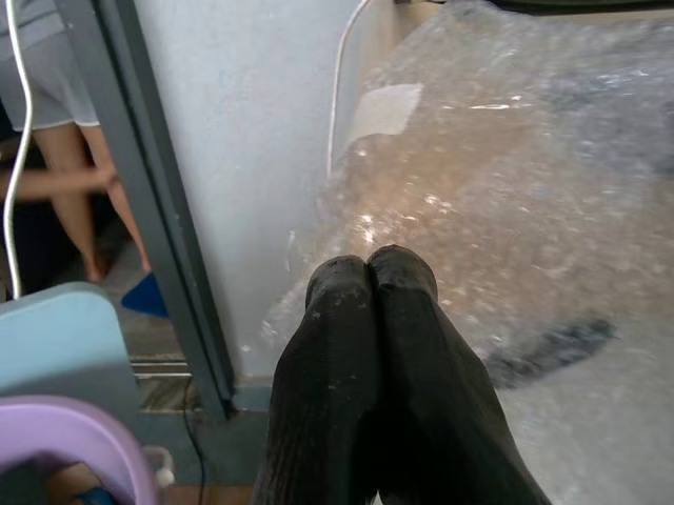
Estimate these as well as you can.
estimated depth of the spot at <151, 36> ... 58 centimeters
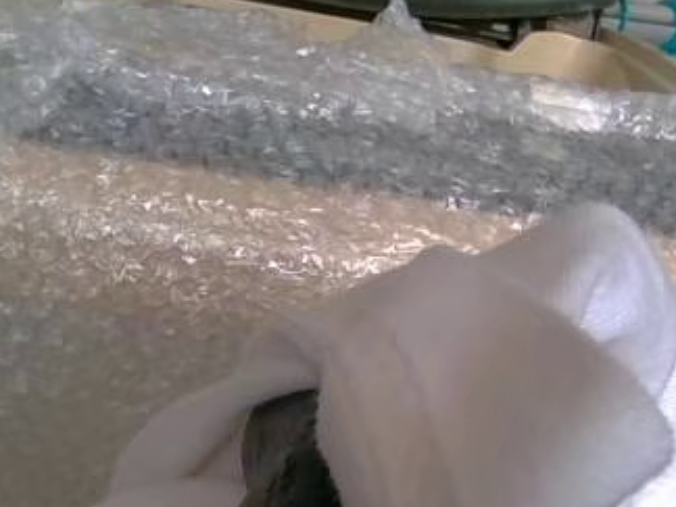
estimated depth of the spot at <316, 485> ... 6 centimeters
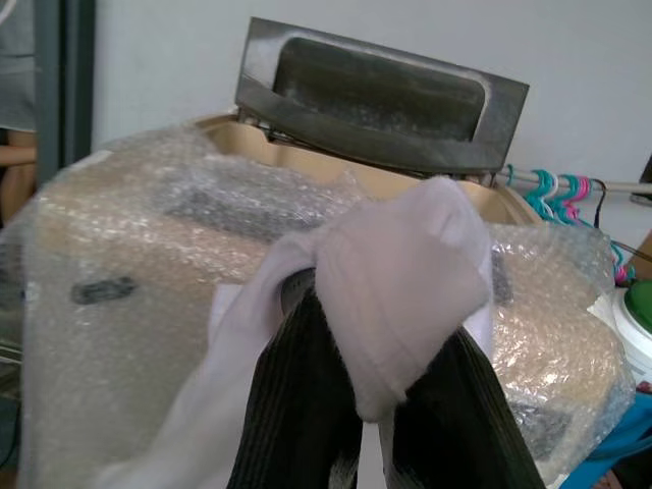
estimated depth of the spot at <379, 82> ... 55 centimeters
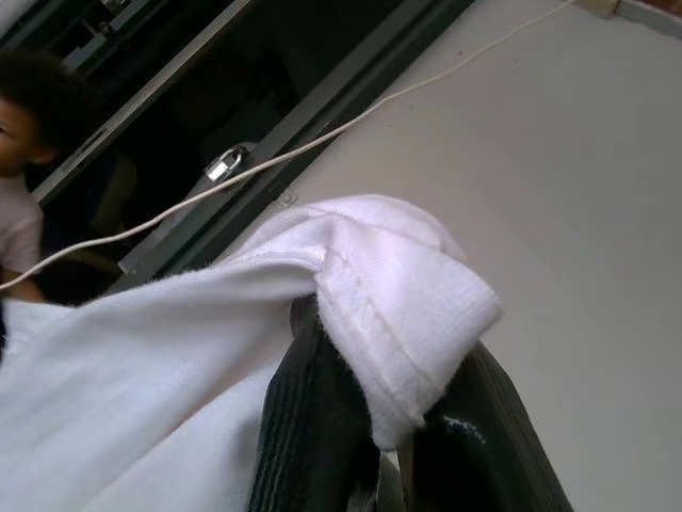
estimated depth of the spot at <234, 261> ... 8 centimeters
